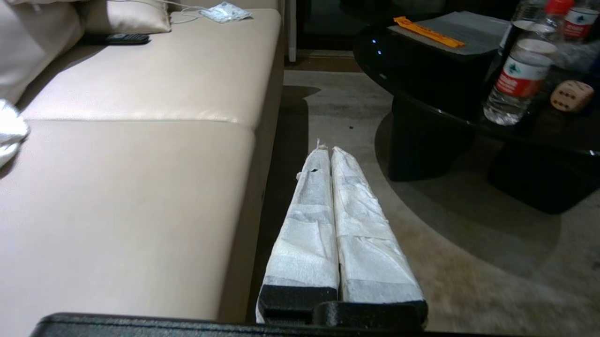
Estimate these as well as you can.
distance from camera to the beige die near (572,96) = 61 cm.
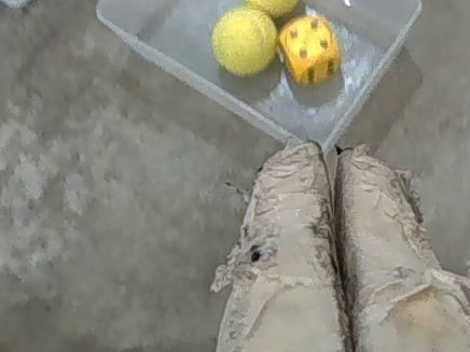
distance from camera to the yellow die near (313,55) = 67 cm.
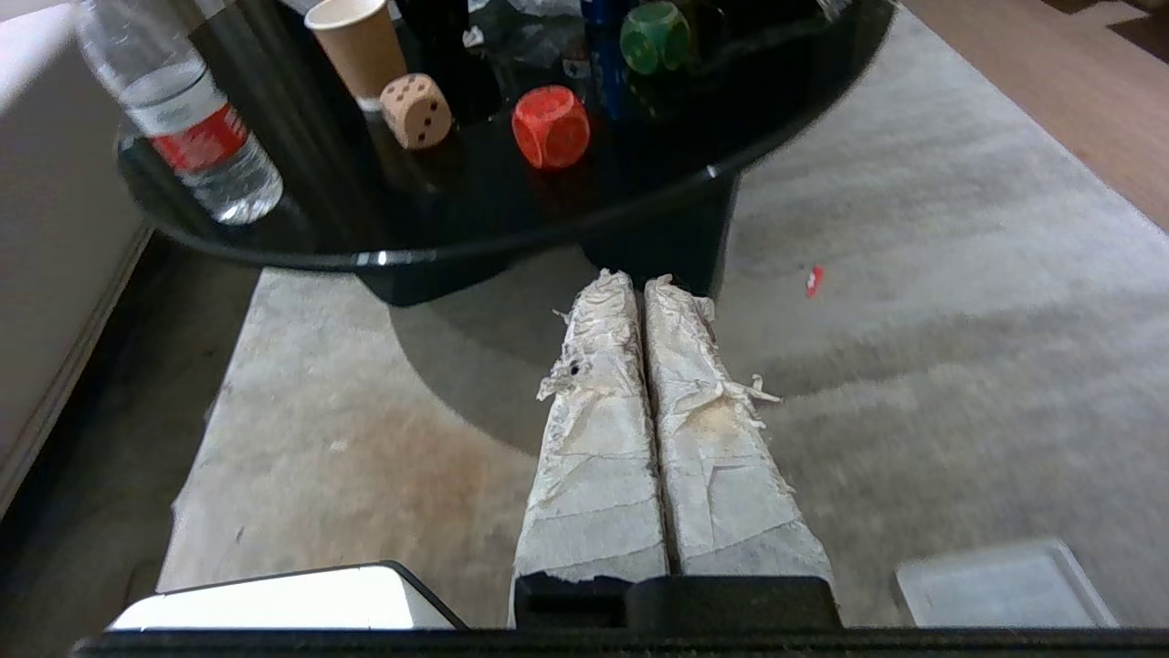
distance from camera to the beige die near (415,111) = 53 cm.
